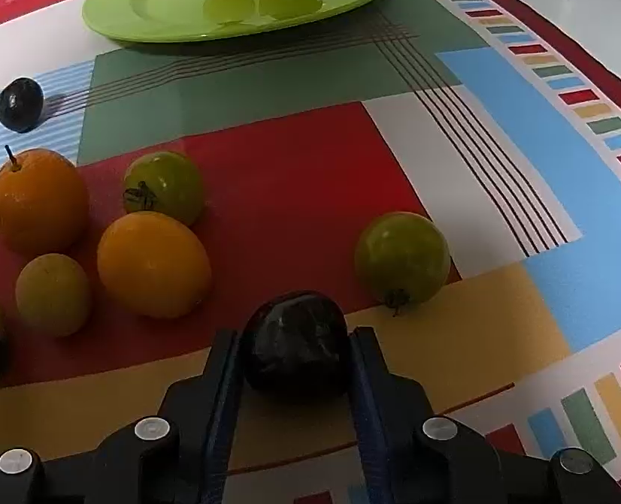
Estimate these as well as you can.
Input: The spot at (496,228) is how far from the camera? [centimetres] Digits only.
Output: 15.7
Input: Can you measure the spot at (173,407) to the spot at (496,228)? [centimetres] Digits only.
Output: 12.4
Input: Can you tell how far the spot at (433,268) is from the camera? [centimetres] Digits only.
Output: 12.6
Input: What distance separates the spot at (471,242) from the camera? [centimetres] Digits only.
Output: 15.4
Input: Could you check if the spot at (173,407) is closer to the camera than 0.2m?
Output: Yes
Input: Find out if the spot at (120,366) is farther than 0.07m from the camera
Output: Yes
